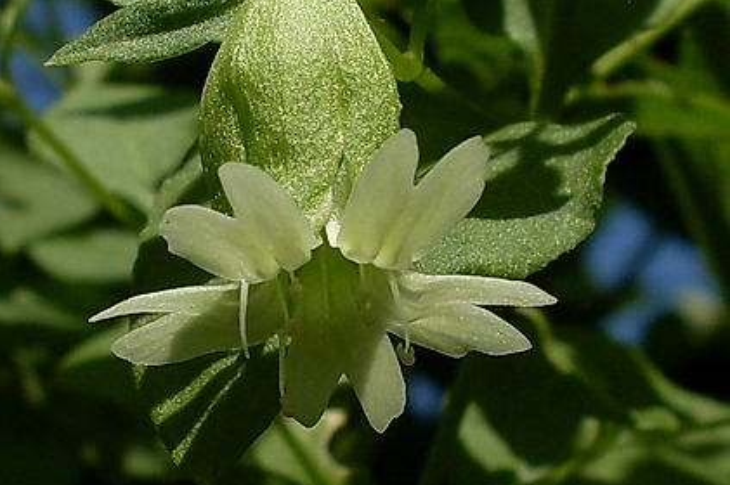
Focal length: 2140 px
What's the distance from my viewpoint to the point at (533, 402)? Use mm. Its depth is about 125mm.
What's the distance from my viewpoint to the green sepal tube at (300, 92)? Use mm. Its depth is about 92mm.
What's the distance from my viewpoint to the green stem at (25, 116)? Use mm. Its depth is about 123mm.
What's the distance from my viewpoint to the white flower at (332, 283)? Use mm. Its depth is about 94mm.
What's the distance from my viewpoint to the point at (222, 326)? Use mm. Its depth is about 90mm.
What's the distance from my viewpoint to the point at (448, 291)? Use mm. Its depth is about 89mm.
